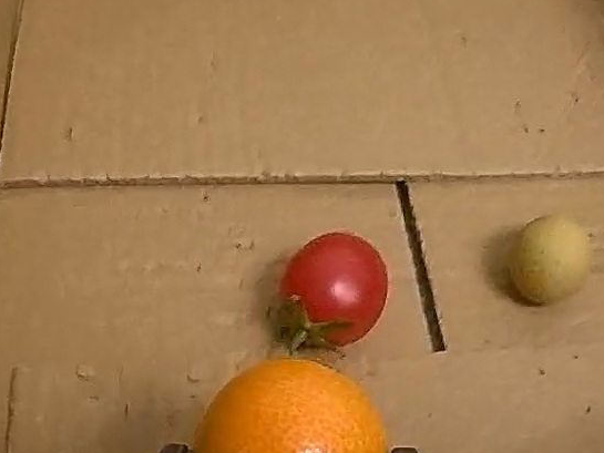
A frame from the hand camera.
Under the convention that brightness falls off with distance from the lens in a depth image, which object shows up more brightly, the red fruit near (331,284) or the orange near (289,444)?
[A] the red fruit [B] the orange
B

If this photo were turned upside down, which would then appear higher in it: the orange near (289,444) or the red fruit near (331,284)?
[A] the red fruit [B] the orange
B

